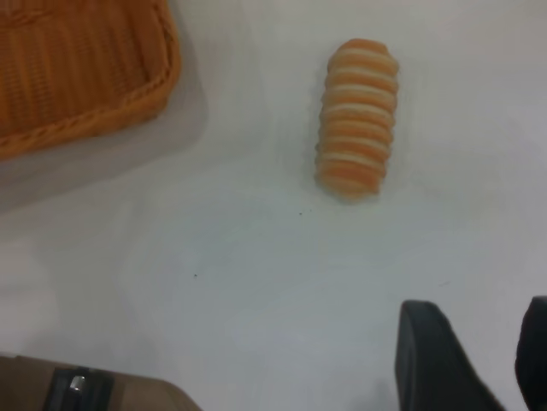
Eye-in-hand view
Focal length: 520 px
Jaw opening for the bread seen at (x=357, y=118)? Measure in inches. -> That'd be about 2.5 inches.
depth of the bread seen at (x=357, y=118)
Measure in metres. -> I'd estimate 0.428 metres.
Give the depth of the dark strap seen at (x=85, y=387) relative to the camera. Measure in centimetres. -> 41.7 centimetres.
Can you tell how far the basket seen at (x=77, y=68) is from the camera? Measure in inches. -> I'd say 19.6 inches.
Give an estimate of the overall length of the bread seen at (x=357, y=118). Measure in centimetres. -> That's around 14.5 centimetres.
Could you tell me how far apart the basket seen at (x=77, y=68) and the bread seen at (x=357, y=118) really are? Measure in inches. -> approx 10.7 inches
